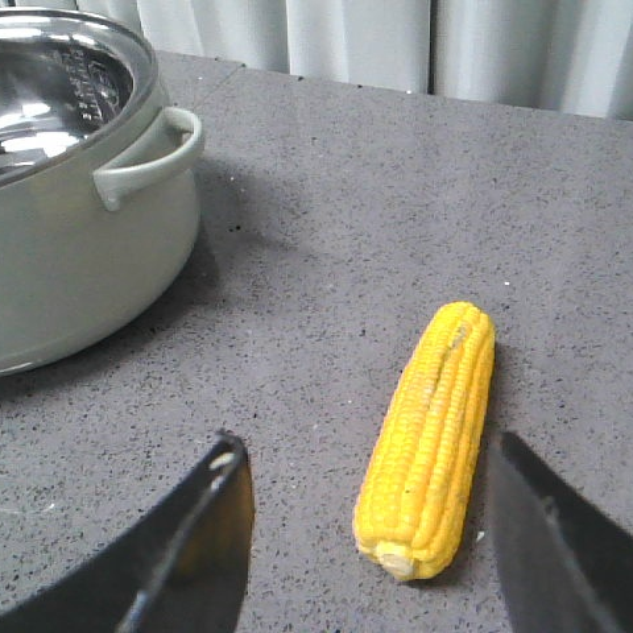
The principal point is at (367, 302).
What is the position of the bright yellow corn cob expressed in the camera frame? Axes: x right, y down, z forward. Answer in cm.

(2.1, 8.0, 27.9)

